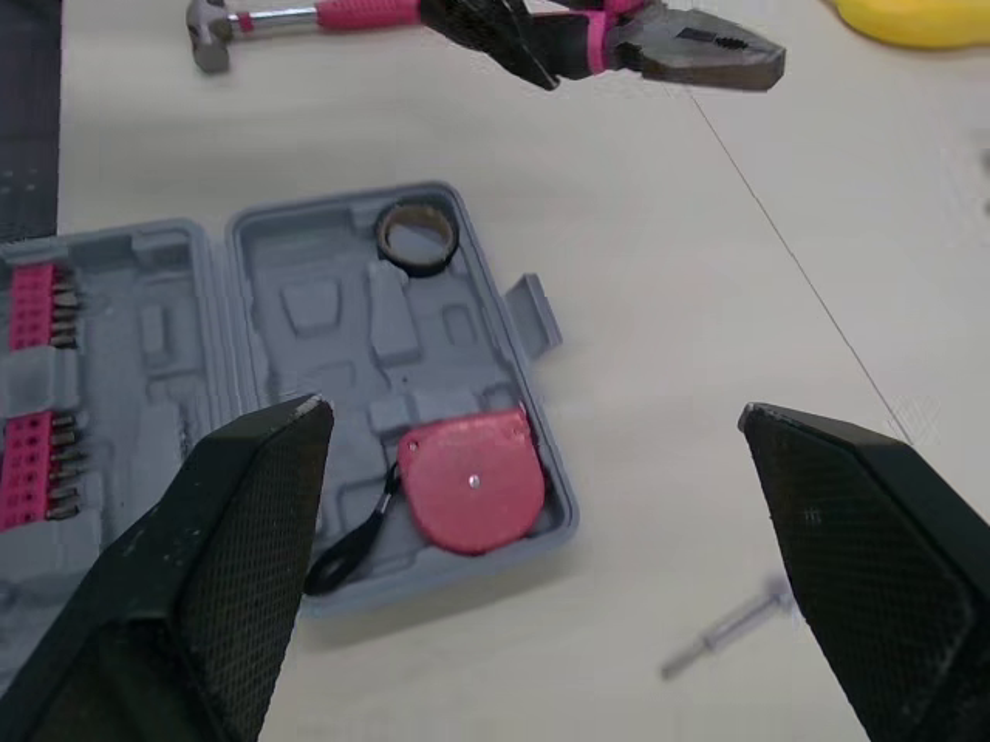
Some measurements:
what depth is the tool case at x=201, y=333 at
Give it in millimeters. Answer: 271 millimeters
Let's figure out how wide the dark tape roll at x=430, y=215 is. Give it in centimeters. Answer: 4.1 centimeters
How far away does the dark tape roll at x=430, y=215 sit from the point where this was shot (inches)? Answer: 12.4 inches
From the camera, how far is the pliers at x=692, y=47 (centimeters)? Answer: 19.1 centimeters
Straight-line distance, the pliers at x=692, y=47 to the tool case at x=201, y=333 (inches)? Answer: 9.0 inches
